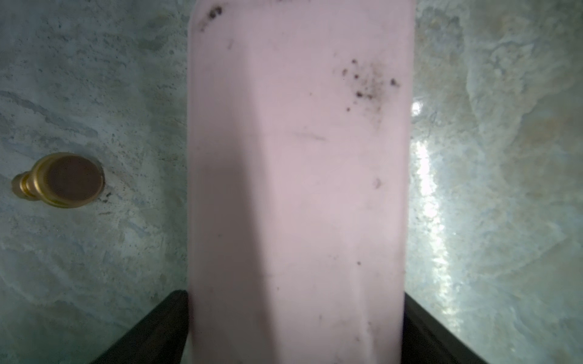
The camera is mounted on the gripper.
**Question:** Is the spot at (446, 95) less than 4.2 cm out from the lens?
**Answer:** No

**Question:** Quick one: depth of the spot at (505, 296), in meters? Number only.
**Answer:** 0.092

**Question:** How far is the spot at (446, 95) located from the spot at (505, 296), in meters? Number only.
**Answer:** 0.090

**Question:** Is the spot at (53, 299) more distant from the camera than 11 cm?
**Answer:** Yes

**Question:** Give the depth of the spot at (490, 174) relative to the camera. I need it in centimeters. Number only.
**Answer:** 9.1

